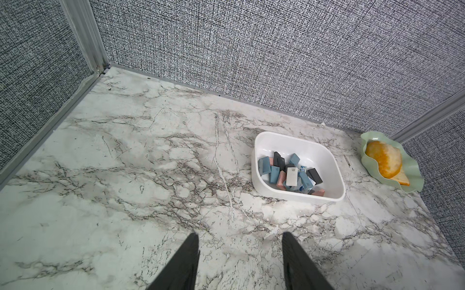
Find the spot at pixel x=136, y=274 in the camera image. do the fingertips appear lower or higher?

Higher.

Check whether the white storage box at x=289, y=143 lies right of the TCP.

Yes.

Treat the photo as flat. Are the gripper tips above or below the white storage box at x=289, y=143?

Below.

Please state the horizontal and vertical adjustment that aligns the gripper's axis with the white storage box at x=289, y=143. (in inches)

5.9 inches right, 4.5 inches down.

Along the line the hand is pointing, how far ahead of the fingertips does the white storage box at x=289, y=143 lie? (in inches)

Roughly 14.2 inches.

